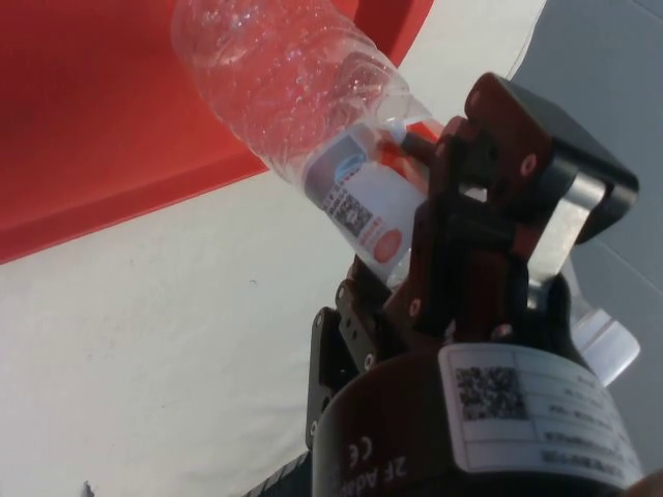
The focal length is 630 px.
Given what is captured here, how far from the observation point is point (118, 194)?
34.1 cm

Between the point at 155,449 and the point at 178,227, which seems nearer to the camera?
the point at 178,227

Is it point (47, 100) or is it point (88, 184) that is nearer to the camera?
point (47, 100)

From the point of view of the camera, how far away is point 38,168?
0.295 meters

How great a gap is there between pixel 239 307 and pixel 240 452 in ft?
1.257

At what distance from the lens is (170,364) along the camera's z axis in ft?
1.758

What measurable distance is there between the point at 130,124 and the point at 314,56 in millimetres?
119

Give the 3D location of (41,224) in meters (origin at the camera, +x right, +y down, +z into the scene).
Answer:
(-0.146, -0.018, 0.317)

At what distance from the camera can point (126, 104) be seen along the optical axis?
0.302 metres

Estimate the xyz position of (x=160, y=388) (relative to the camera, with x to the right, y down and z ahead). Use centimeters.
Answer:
(-15.2, 11.3, 55.4)

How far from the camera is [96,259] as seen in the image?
37.5cm

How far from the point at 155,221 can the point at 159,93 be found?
9.8 centimetres

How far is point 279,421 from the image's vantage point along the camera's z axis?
87.4 cm

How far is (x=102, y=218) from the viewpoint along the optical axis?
0.334m

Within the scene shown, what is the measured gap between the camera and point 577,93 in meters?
1.133

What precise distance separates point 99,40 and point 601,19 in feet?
3.232

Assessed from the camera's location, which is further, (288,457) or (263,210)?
(288,457)

